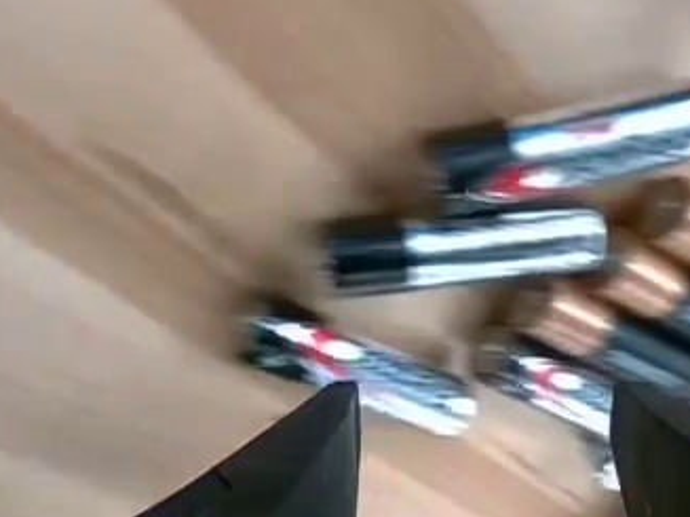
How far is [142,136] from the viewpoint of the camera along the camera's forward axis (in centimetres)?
11.0

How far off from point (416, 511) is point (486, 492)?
0.061 feet

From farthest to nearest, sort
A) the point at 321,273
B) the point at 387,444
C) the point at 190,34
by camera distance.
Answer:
1. the point at 387,444
2. the point at 321,273
3. the point at 190,34

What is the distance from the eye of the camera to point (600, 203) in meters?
0.123

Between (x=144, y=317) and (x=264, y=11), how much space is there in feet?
0.191

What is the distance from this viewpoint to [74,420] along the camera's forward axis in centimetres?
13.8

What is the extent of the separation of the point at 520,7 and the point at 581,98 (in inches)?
0.78

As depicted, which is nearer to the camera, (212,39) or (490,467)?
(212,39)

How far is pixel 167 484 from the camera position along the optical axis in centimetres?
15.2

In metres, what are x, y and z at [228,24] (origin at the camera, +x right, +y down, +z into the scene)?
(-0.016, -0.033, 0.102)

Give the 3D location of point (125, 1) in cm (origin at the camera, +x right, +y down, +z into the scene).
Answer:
(-2.9, -3.5, 9.9)

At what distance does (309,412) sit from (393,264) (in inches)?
1.29

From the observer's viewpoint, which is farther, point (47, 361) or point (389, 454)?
point (389, 454)

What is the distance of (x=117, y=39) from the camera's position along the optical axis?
0.101 m

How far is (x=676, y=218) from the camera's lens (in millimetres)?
121

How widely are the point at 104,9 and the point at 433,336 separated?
0.269 ft

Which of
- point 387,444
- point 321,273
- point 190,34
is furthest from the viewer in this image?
point 387,444

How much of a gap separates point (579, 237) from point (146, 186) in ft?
0.239

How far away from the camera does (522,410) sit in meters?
0.157

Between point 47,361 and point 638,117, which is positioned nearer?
point 638,117

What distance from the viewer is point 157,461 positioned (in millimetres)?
148

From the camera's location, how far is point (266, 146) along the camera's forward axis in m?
0.113

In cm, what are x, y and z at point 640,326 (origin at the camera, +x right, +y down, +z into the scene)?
(6.0, 1.4, 13.3)
